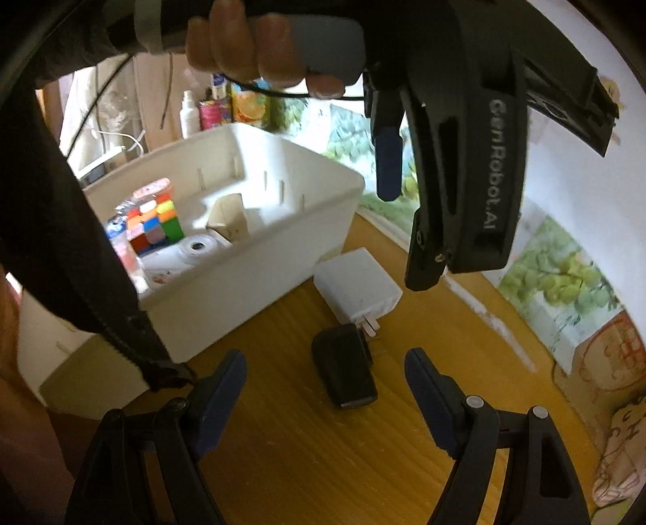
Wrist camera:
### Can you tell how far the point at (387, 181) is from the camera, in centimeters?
16.3

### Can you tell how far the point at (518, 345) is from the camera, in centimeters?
20.5

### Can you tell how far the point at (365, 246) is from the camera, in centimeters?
26.8

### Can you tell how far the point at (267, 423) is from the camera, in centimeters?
15.1

